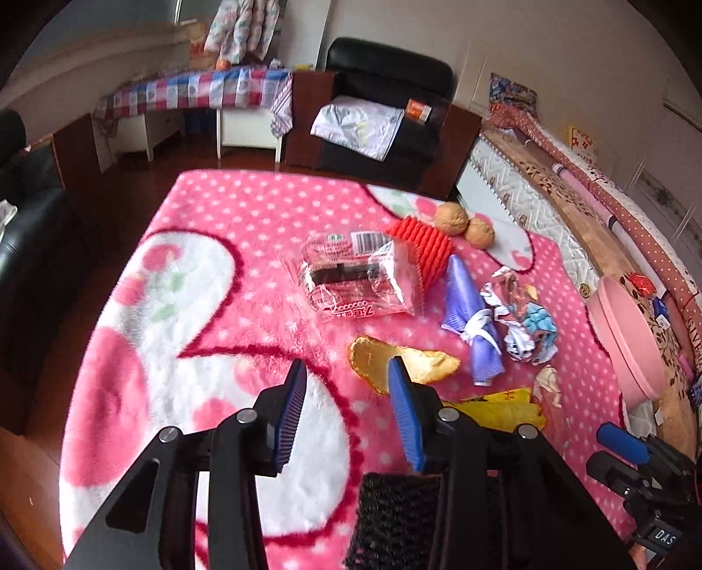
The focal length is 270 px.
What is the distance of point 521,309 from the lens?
0.171 m

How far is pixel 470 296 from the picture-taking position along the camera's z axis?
0.183 m

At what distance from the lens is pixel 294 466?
11.9cm

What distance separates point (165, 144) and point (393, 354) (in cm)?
208.3

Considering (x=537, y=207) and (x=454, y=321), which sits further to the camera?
(x=537, y=207)

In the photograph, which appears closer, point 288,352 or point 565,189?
point 288,352

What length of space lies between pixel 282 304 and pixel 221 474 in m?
0.136

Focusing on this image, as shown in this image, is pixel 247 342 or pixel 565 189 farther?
pixel 565 189

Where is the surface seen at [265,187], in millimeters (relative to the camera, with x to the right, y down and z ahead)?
(-85, -112, 250)

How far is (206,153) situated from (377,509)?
70.06 inches

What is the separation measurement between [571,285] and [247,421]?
0.395 meters

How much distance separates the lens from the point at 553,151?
33.33 inches

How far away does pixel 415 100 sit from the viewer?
1255 millimetres

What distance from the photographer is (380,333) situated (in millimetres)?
182

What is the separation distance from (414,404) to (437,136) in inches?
54.44

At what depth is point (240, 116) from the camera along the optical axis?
1.094 m

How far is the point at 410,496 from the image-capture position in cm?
10.3

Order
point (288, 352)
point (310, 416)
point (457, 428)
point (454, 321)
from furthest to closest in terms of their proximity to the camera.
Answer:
point (454, 321)
point (288, 352)
point (310, 416)
point (457, 428)

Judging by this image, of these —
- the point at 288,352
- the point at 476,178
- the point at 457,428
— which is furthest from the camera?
the point at 476,178

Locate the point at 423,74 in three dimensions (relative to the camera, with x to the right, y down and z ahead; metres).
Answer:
(0.462, -1.392, 1.207)

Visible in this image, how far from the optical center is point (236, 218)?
0.220 meters

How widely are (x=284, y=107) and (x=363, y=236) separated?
4.030 feet

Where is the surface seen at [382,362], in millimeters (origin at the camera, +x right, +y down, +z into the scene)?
(19, 37, 151)
